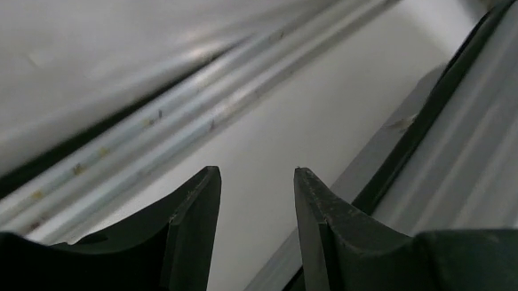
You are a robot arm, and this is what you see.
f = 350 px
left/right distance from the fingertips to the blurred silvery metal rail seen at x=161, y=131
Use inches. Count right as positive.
-3.4
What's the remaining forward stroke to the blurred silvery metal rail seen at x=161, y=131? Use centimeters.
11.2
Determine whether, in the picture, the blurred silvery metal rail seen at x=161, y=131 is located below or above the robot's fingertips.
above
